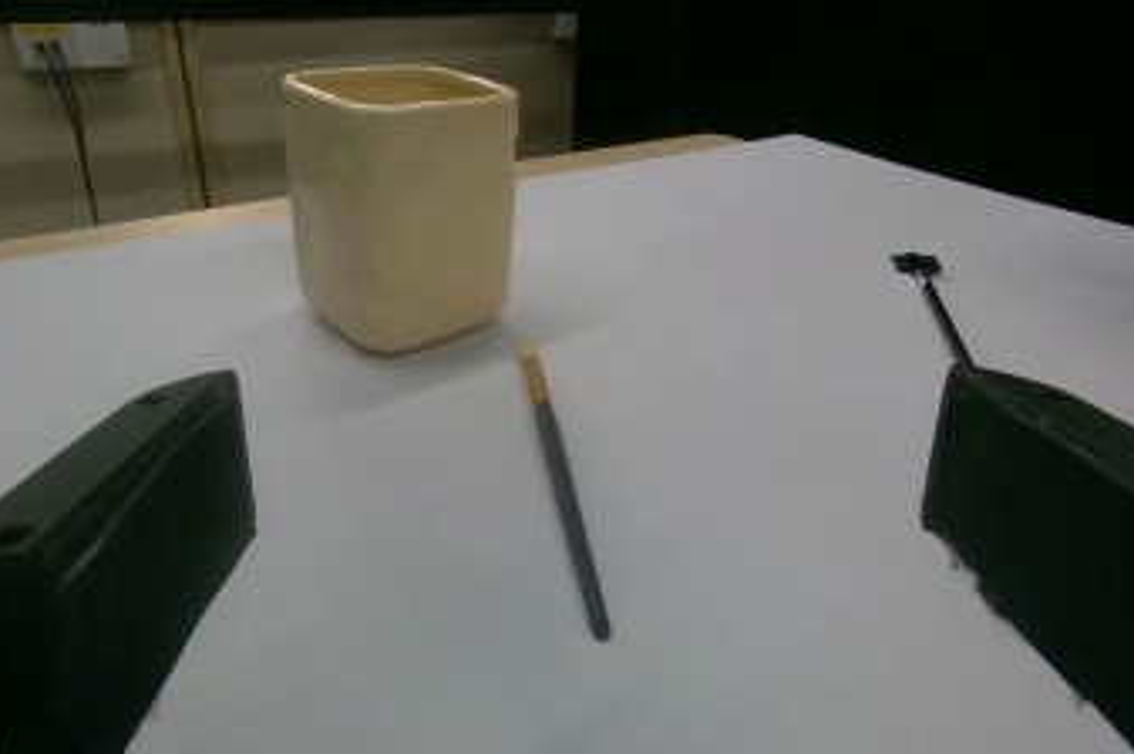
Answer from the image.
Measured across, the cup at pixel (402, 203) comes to 0.10 m.
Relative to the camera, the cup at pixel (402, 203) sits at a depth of 0.29 m.
